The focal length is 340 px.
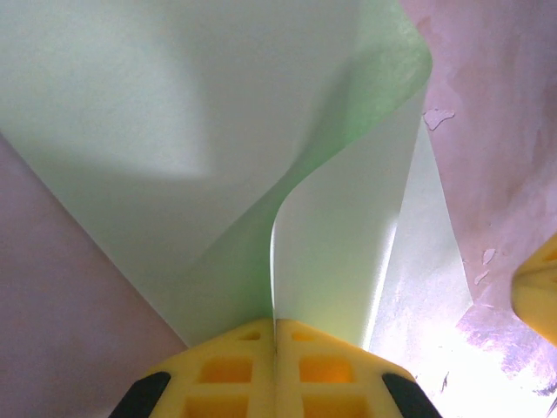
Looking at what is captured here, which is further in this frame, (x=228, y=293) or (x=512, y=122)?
(x=512, y=122)

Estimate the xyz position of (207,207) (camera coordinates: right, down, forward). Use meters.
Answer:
(-0.015, -0.001, 0.079)

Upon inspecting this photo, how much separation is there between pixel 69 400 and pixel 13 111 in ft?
0.193

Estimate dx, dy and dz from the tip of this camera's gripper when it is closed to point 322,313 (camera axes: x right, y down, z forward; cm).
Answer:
(1.4, -0.3, 1.0)

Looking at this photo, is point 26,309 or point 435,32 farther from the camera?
point 435,32

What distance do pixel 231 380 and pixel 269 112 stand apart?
0.061 metres

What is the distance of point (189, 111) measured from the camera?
0.242 ft

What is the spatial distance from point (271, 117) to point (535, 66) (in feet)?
0.425

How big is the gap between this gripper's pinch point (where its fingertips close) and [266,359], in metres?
0.025

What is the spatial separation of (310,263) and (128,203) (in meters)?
0.052

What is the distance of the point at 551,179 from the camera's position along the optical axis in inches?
6.55

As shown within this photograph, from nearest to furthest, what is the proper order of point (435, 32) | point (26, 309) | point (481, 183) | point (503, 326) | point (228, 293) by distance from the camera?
point (26, 309) < point (228, 293) < point (435, 32) < point (481, 183) < point (503, 326)

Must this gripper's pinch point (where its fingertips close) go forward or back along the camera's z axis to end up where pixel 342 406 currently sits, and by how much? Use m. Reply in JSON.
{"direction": "back", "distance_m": 0.035}

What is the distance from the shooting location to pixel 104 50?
0.064 metres

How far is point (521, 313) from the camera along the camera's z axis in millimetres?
107

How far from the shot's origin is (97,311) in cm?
7.1

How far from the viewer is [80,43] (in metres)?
0.062

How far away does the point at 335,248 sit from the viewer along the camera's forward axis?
102 millimetres

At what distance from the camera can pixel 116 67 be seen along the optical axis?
0.065 metres

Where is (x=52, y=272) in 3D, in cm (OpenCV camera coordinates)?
(-4.3, 1.2, 6.6)

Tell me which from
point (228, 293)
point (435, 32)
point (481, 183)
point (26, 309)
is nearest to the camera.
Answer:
point (26, 309)

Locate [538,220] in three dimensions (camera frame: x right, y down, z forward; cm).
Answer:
(13.1, 0.4, 16.7)

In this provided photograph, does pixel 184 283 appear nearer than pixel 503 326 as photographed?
Yes

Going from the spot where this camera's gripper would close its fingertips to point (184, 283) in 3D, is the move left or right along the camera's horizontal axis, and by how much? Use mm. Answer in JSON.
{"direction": "left", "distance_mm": 21}

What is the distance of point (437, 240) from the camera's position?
12.7 centimetres

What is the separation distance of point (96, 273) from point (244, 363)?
0.036 meters

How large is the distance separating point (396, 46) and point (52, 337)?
0.114 meters
